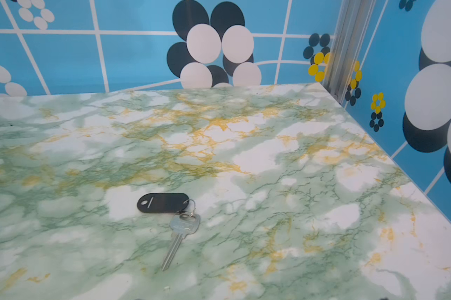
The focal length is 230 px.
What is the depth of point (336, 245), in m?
0.210
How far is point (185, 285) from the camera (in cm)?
17.6
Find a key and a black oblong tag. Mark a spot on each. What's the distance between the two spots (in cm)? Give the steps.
Key: at (183, 222), depth: about 21.1 cm
Black oblong tag: at (153, 202), depth: about 22.2 cm
Difference in the image plane: about 3.6 cm
Depth difference = 22.2 - 21.1 = 1.1 cm
Total distance = sqrt(difference in the image plane^2 + depth difference^2) = sqrt(3.6^2 + 1.1^2) = 3.8 cm
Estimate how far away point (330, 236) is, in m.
0.216
